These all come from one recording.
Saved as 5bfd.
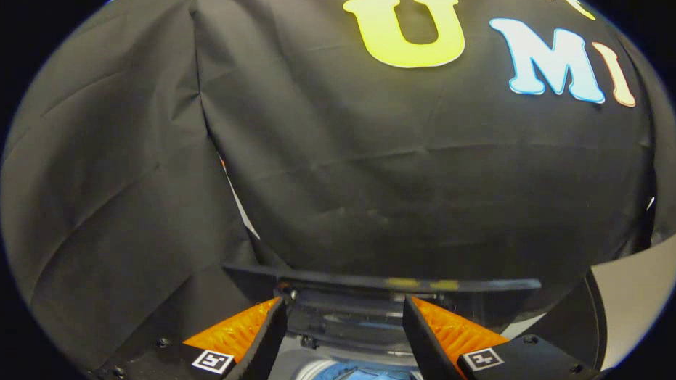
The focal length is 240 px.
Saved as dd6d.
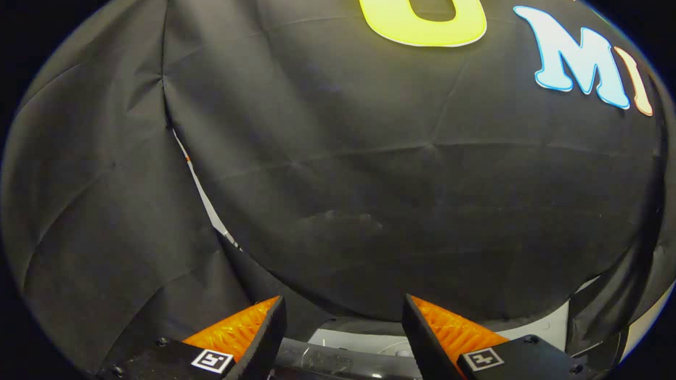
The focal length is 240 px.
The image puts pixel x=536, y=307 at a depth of 68.7 cm.
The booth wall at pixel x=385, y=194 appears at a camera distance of 58.1 cm.
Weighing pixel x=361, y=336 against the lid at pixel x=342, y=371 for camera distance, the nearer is the lid at pixel x=342, y=371.
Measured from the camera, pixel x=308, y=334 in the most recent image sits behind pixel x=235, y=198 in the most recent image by 26.6 cm.
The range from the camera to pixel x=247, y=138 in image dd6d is 52.0 cm.
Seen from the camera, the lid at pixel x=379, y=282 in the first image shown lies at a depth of 19.3 cm.
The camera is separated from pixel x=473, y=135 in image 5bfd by 58.0 cm.
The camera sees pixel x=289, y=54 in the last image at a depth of 44.3 cm.
